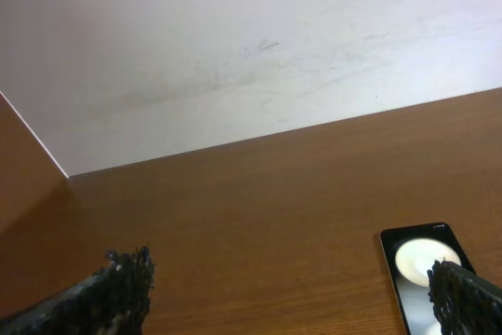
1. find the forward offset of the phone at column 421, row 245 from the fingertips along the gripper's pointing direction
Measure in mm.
161 mm.
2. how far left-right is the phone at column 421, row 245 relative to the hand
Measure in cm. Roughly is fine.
Close to 12 cm to the right.
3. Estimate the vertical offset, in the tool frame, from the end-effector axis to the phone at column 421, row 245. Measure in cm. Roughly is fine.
It's 13 cm down.
